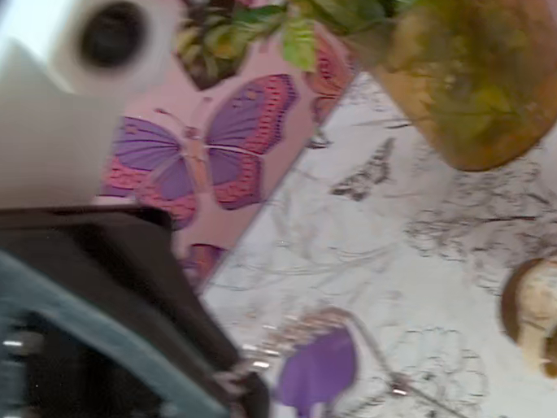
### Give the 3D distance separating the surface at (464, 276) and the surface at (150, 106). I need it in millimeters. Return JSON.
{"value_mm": 447}

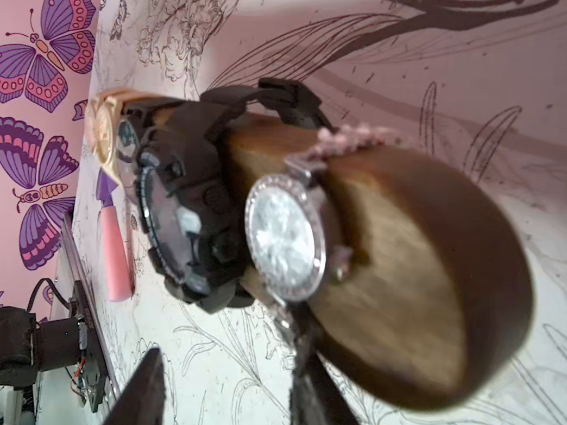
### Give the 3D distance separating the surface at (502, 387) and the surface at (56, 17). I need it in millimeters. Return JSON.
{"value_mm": 773}

